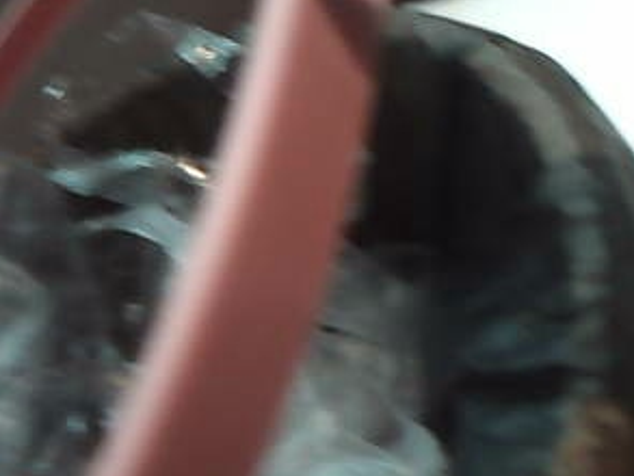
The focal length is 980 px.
Please report the distance between the lens and the point at (602, 455). Give it in inches.
Maybe 5.7 inches.
Checking: how far is the point at (423, 280) from my camera right now, in inches?
Close to 9.5 inches.
How far is it from the point at (185, 217) over to the point at (602, 455), in inches?
That's roughly 4.9 inches.
Tell me the distance from the viewpoint to the point at (604, 375). Give it in inches.
Its depth is about 5.9 inches.
What's the distance to the point at (83, 33) from the camera position, in inches?
Close to 28.1 inches.
Estimate the true distance between the point at (423, 280) and the point at (159, 243). Give it in inches.
2.5 inches
Distance between the point at (604, 375) and the point at (529, 386) please
Give it in inches.
Just about 0.5 inches.
Please report the distance between the lens and the point at (185, 217). Give it in inches.
9.4 inches, roughly.
